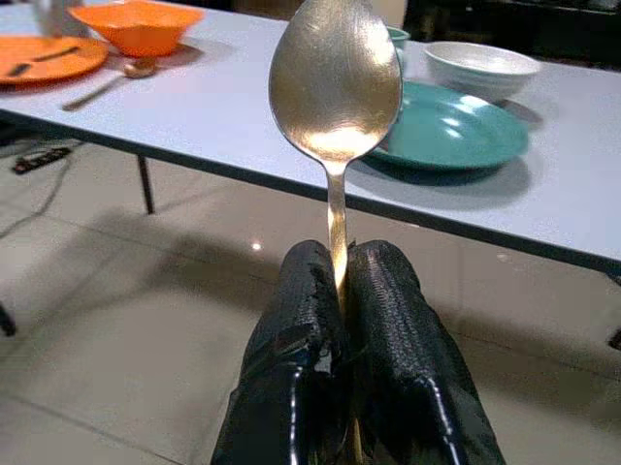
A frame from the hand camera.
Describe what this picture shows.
A black two-fingered gripper holds a spoon upright in front of a white table set with orange dishes, a teal plate, a pale bowl and another spoon, above a tiled floor.

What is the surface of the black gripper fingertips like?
The fingertips have a fine, bumpy, textured surface.

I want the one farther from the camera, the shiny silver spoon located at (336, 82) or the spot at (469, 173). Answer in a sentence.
Of the shiny silver spoon located at (336, 82) and the spot at (469, 173), the one sitting further away is the spot at (469, 173).

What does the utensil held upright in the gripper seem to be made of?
It seems to be made of metal.

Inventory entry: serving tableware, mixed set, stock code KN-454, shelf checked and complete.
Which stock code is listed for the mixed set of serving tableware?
The listed stock code is KN-454.

